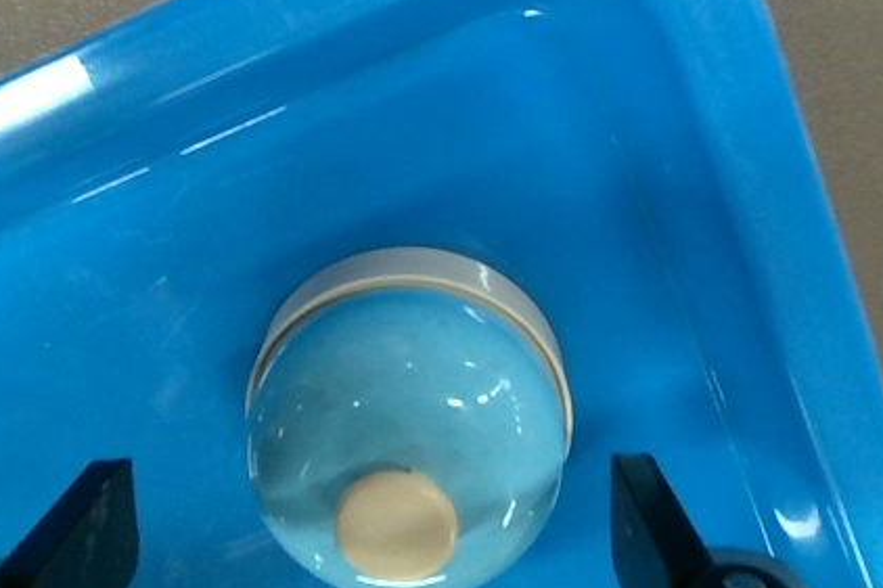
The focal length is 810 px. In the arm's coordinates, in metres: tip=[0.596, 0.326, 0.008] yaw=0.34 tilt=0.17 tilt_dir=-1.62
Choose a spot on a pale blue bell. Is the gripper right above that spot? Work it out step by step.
Pale blue bell: at (404, 427)
Where the gripper would land: (371, 471)
Offset right in the picture ~ 0.009 m
Offset up in the picture ~ 0.028 m
Picture right, in the arm's axes = (cos(yaw), sin(yaw)) = (cos(0.34), sin(0.34)) = (0.943, 0.333)
Picture up, in the arm's axes = (-sin(yaw), cos(yaw)) = (-0.333, 0.943)
Move = offset right * picture right + offset up * picture up = 0.009 * (0.943, 0.333) + 0.028 * (-0.333, 0.943) = (-0.001, 0.029) m
Goal = tip + move = (0.596, 0.326) + (-0.001, 0.029) = (0.595, 0.355) m
Distance to move = sqrt((-0.001)**2 + 0.029**2) = 0.029 m
Lined up (within 0.02 m)? 0.029 >= 0.02, so no
